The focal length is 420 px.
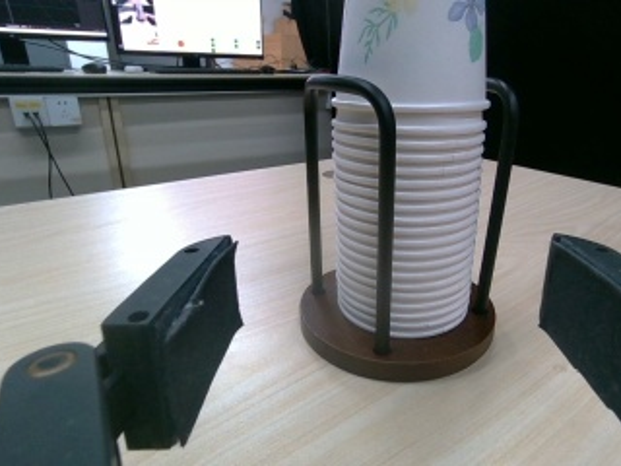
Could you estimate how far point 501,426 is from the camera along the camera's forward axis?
0.164 metres

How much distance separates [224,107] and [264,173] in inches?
47.71

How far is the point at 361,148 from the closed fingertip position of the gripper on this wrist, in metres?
0.079

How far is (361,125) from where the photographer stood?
174 millimetres

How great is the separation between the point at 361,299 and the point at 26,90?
143.8cm

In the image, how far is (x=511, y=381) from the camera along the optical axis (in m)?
0.187

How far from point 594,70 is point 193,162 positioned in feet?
4.424

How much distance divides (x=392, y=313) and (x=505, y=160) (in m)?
0.089

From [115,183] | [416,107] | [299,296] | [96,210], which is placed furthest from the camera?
[115,183]

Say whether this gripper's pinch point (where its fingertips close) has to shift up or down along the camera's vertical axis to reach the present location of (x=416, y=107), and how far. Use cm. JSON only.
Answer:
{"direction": "up", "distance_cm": 5.7}

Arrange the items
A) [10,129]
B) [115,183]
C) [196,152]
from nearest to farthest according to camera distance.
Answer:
[10,129]
[115,183]
[196,152]

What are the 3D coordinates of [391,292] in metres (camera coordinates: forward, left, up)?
(0.182, -0.035, -0.026)

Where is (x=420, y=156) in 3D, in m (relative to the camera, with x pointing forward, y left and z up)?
(0.169, -0.045, 0.031)

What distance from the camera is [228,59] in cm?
194.5

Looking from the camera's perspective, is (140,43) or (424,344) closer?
(424,344)

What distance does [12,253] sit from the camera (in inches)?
13.10

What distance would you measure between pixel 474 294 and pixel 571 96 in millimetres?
697

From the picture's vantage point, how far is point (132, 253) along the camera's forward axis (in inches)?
12.99

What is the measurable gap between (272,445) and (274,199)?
0.316 m

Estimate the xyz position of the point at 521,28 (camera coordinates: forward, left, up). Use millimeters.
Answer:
(814, -427, 416)

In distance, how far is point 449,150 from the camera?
0.559 feet

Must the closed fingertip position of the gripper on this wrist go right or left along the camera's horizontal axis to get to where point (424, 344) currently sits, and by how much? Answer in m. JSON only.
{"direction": "right", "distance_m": 0.034}

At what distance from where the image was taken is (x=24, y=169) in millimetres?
1363

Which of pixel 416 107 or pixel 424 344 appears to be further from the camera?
pixel 424 344

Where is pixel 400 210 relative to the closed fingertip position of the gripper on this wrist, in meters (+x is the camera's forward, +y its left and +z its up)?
(0.067, -0.019, 0.017)

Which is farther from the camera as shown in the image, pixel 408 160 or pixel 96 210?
pixel 96 210

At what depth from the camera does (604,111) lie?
2.254 ft
